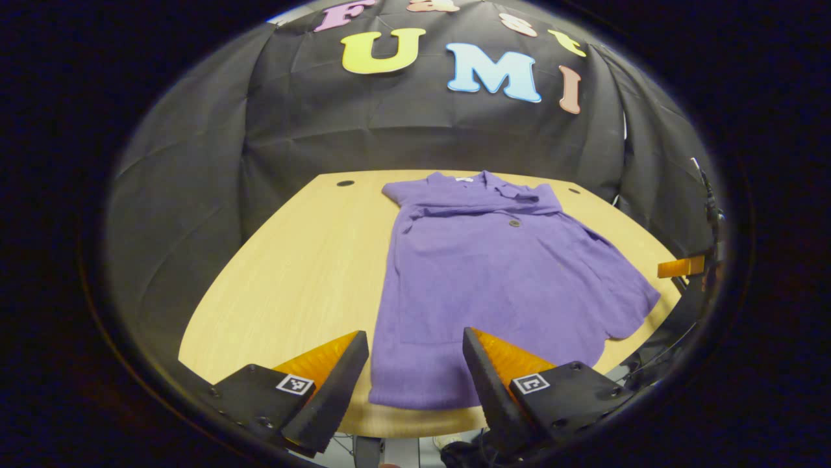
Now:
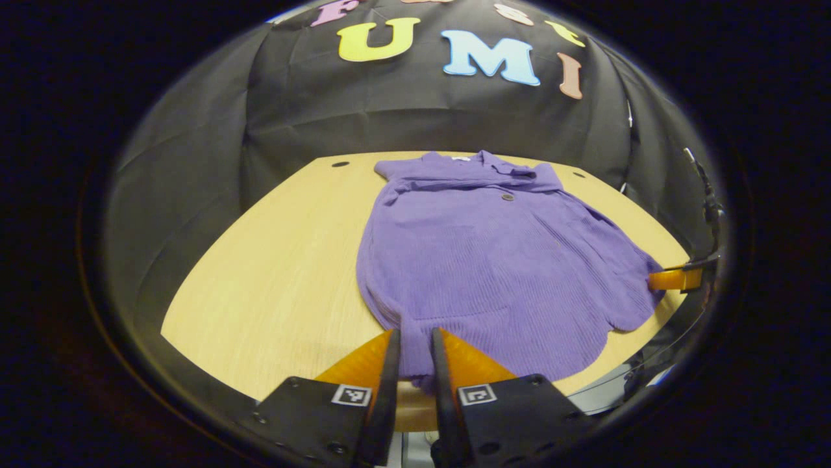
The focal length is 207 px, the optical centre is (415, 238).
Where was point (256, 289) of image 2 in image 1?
[282, 321]
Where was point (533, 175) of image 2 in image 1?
[536, 199]
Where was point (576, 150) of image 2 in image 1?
[571, 165]
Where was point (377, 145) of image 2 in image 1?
[380, 163]
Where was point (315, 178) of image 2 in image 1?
[320, 198]
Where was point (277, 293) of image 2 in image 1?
[308, 325]
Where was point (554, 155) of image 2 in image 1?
[550, 172]
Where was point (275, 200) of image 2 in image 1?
[283, 221]
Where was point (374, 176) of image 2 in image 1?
[382, 198]
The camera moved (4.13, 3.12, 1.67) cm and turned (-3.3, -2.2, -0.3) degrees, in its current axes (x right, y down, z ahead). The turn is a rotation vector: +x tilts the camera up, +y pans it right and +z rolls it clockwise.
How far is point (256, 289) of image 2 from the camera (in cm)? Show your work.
In image 1: (282, 321)
Lens distortion: too large to triangulate
Depth ≈ 19.4 cm
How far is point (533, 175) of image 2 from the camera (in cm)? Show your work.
In image 1: (536, 199)
Lens distortion: too large to triangulate
Depth ≈ 39.6 cm
